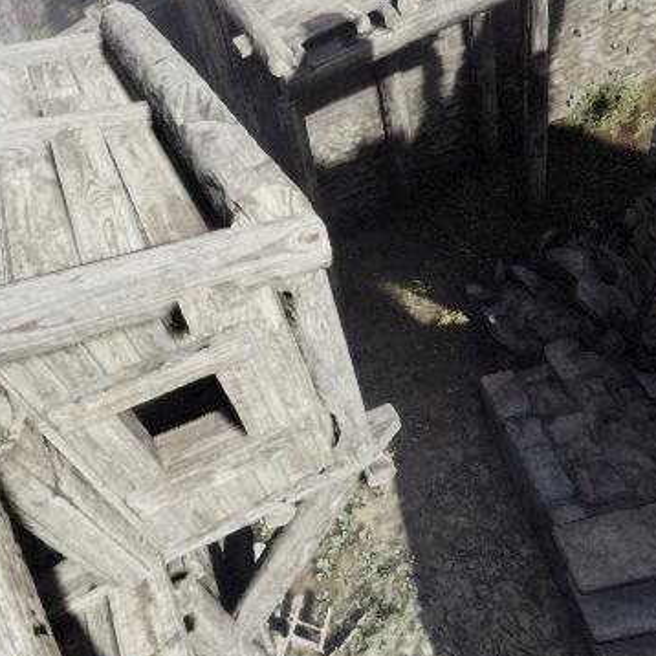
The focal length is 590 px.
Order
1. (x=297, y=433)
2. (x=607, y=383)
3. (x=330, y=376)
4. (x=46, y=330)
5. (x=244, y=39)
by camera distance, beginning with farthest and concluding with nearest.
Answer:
(x=607, y=383)
(x=244, y=39)
(x=297, y=433)
(x=330, y=376)
(x=46, y=330)

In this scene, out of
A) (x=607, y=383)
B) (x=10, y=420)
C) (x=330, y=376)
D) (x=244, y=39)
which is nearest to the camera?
(x=10, y=420)

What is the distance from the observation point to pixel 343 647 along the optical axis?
9105 mm

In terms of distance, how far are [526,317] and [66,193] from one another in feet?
30.6

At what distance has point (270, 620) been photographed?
9480mm

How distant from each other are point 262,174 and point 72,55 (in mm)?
4168

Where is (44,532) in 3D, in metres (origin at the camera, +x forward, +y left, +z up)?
(3.84, 1.91, -1.37)

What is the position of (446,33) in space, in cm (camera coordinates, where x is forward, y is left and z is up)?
(1177, -232, 590)

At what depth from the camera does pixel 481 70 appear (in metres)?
12.4

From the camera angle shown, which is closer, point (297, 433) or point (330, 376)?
point (330, 376)

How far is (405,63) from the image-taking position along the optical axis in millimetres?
11961

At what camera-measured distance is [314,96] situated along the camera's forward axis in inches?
460

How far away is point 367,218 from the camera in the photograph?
14.2 metres

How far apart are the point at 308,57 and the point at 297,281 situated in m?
6.59

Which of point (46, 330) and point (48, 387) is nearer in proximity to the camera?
point (46, 330)

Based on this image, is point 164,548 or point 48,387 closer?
point 48,387

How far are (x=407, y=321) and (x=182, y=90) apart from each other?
8543 mm

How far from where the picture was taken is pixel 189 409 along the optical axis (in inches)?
241

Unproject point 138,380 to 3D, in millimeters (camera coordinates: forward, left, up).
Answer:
(3516, 1173, -318)

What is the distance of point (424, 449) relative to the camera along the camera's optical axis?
10765 millimetres

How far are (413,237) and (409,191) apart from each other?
1.13m

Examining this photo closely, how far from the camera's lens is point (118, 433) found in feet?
12.6

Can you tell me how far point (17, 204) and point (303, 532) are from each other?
404cm
